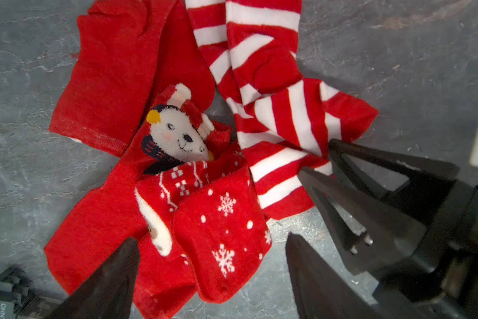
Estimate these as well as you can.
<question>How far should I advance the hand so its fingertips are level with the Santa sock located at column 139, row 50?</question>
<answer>Still 4.5 in.</answer>
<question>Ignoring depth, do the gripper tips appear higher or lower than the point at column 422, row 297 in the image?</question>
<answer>The gripper tips are higher in the image.</answer>
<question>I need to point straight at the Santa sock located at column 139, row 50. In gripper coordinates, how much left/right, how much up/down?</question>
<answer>You'd move 2.4 in left and 3.0 in up.</answer>
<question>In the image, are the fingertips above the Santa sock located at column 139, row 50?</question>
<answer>No.</answer>
